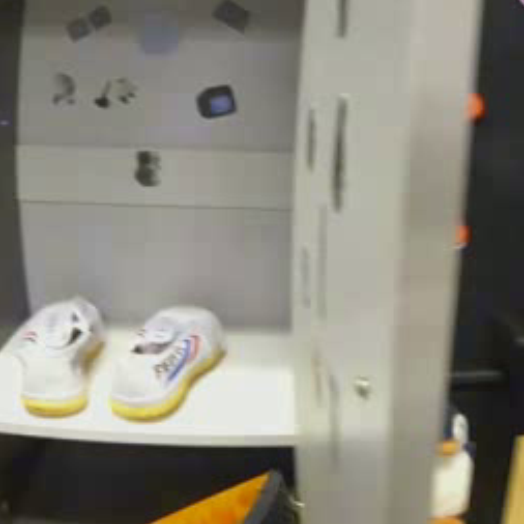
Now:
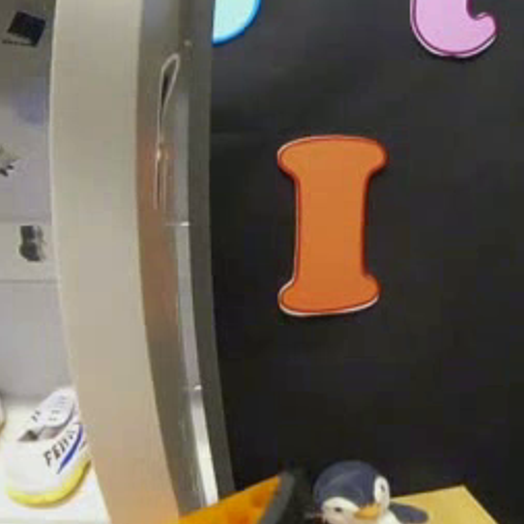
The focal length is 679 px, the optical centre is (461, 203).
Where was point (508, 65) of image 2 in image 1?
out of view
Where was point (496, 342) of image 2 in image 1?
out of view
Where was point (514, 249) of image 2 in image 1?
out of view
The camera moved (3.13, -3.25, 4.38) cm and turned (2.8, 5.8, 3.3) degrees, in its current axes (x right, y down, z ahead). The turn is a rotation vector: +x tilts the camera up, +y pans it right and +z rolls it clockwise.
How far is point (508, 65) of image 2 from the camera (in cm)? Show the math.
Same point in image 1: out of view, so can't triangulate
Depth ≈ 101.4 cm
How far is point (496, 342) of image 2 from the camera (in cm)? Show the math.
Same point in image 1: out of view, so can't triangulate
Depth ≈ 106.0 cm
